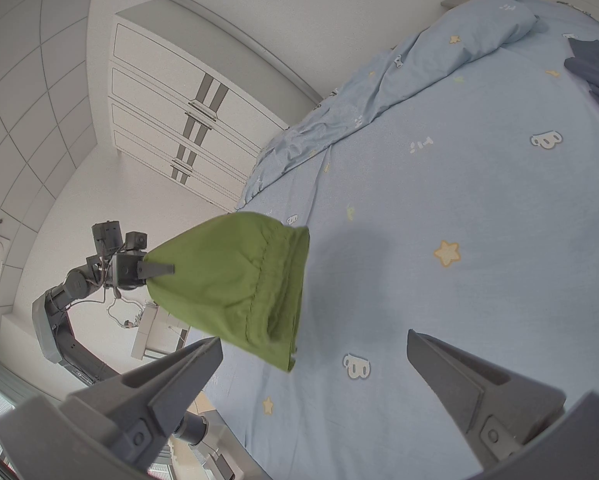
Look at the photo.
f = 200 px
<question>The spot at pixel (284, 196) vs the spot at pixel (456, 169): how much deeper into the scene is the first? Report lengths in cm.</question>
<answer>50.1</answer>
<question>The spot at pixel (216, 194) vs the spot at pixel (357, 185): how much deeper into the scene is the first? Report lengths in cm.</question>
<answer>176.9</answer>
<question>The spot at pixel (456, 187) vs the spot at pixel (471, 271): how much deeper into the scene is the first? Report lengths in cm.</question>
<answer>5.6</answer>
